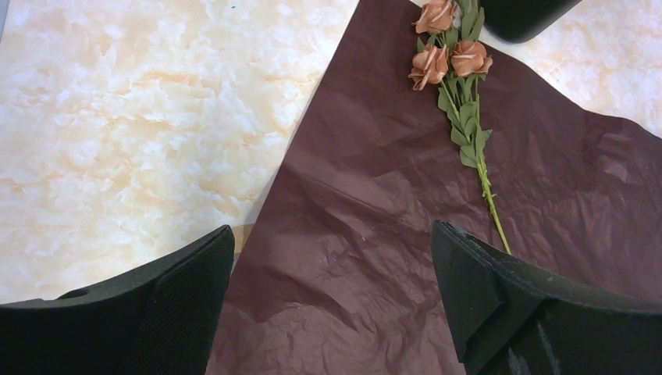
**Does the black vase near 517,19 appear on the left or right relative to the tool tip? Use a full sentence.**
With the gripper as reference, the black vase near 517,19 sits to the right.

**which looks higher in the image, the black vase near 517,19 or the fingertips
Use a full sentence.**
In the image, the black vase near 517,19 appears higher than the fingertips.

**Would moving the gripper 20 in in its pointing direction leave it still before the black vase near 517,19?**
No.

